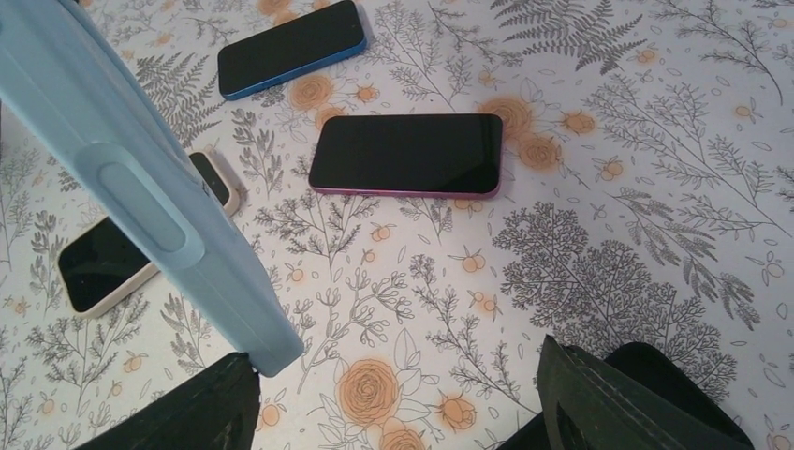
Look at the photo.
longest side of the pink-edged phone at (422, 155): 5.7 in
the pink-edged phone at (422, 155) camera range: 11.9 in
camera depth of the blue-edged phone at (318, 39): 14.8 in
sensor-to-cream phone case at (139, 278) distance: 12.2 in
